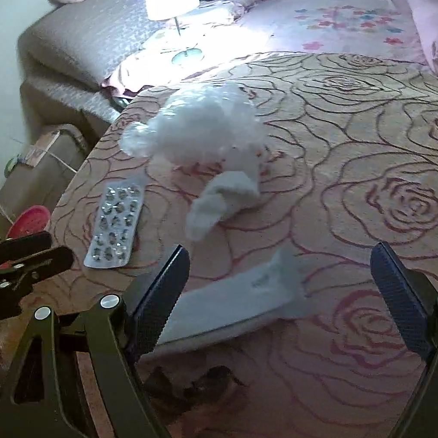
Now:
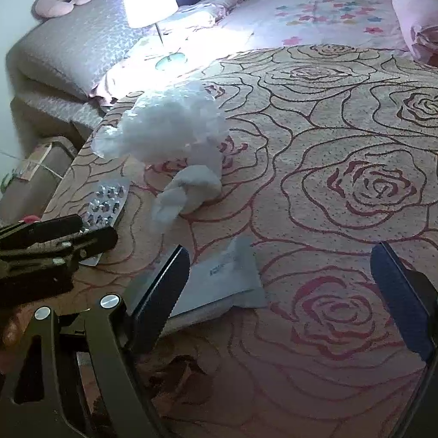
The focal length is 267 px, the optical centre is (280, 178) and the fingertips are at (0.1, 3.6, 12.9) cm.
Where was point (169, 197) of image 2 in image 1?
[207, 203]
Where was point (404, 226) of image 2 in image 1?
[436, 244]
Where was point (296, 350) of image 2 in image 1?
[334, 360]
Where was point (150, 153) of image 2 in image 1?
[183, 154]
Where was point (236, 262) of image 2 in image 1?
[281, 275]
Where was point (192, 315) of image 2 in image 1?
[236, 328]
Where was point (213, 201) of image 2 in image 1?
[250, 209]
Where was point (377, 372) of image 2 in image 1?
[408, 379]
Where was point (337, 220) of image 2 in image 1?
[375, 235]
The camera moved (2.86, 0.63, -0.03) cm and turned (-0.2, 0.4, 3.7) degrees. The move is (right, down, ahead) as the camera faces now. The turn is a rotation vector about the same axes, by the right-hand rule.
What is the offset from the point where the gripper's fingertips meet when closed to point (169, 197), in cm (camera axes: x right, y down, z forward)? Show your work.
Same point in image 1: (207, 203)
Lens distortion: too large to triangulate
Depth: about 17.7 cm
Right of the camera: about -7.9 cm
Down from the camera: about 1.3 cm
Offset = (right, down, depth) - fingertips = (-7.9, 1.3, 17.7) - (0.1, 3.6, 12.9) = (-8.0, -2.3, 4.8) cm
Between the fingers? no
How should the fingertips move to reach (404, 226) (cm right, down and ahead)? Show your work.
Same point in image 1: (436, 244)
Lens distortion: too large to triangulate
Depth: about 16.0 cm
Right of the camera: about 8.1 cm
Down from the camera: about 3.2 cm
Offset = (right, down, depth) - fingertips = (8.1, 3.2, 16.0) - (0.1, 3.6, 12.9) = (8.0, -0.4, 3.1) cm
Between the fingers? no
